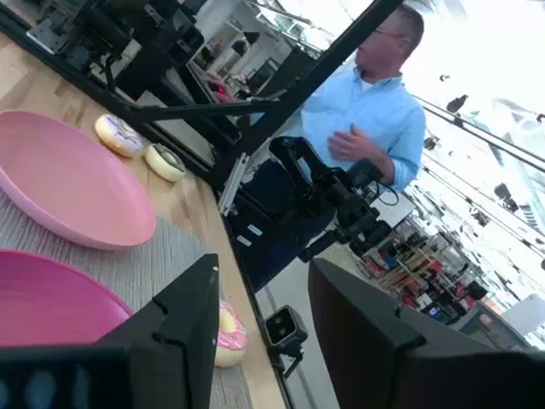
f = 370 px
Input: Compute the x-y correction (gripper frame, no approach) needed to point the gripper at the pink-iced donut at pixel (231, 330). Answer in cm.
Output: 1.6 cm left, 18.9 cm down
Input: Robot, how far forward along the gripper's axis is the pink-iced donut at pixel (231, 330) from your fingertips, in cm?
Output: ~21.2 cm
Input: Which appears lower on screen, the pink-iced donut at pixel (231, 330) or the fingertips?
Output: the pink-iced donut at pixel (231, 330)
